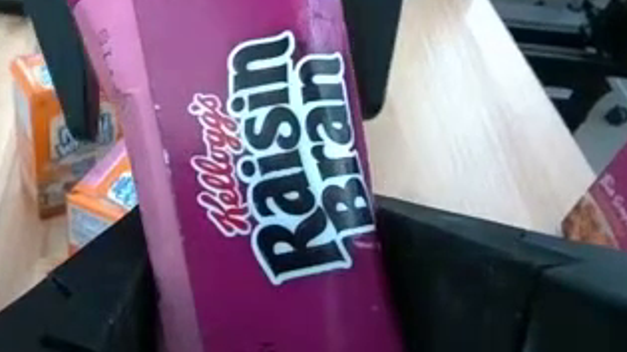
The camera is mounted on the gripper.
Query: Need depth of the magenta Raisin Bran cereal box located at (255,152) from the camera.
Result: 8.5 centimeters
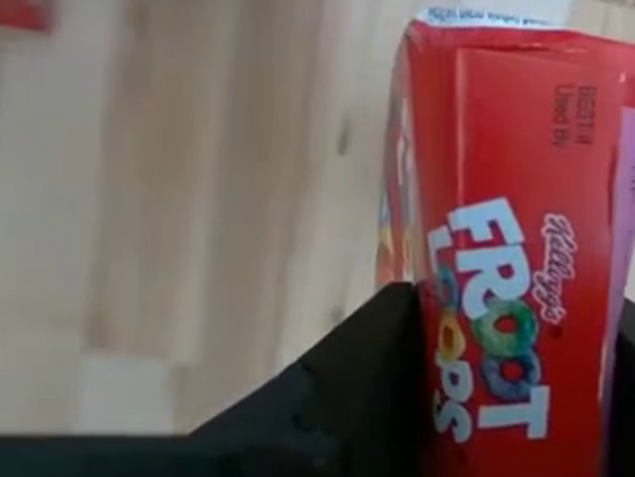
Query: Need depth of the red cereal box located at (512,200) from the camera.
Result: 7.5 centimeters
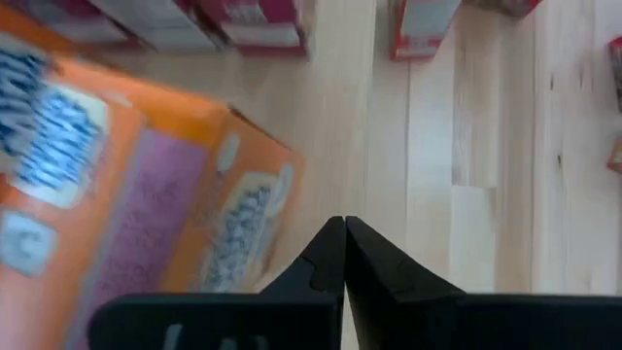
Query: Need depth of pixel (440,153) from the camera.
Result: 30.7 centimeters
